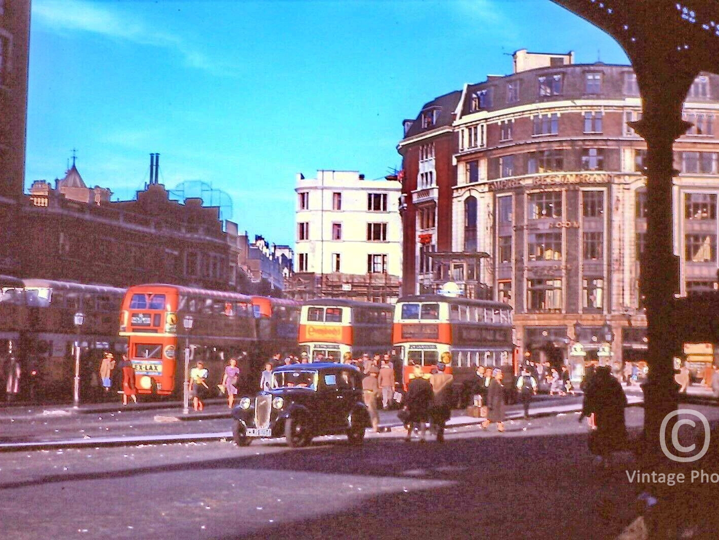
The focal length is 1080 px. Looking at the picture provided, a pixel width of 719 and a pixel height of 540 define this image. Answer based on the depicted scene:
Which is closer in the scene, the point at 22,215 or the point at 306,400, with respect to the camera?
the point at 306,400

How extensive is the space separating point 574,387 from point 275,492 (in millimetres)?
49206

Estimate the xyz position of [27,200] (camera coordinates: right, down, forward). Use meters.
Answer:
(-17.18, -3.60, 55.78)

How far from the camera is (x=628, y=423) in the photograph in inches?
1226

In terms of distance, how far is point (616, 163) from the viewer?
7061 cm

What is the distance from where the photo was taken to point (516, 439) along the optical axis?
83.0 ft

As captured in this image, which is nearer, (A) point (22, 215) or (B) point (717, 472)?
(B) point (717, 472)

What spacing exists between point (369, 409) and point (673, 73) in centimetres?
1969

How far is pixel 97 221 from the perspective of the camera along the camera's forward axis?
198 feet

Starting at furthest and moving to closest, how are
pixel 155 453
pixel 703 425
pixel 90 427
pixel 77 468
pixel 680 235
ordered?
pixel 680 235, pixel 90 427, pixel 155 453, pixel 77 468, pixel 703 425

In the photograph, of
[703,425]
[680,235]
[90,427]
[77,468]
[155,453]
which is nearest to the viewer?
[703,425]

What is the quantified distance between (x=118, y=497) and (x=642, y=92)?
26.2 feet

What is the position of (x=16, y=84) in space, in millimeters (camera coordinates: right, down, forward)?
(-15613, -8453, 49200)

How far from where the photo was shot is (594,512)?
12.4 meters

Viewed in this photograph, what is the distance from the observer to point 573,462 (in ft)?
63.5

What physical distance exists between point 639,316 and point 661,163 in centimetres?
6048

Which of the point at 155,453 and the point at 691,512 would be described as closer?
the point at 691,512

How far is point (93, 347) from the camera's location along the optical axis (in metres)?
41.9

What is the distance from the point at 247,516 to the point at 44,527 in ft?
7.12

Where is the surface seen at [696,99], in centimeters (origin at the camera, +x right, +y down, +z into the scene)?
(2178, -1104, 6938)

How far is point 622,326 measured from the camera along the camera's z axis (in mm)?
67484

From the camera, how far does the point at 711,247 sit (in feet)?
218

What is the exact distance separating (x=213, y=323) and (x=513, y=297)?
34923 mm
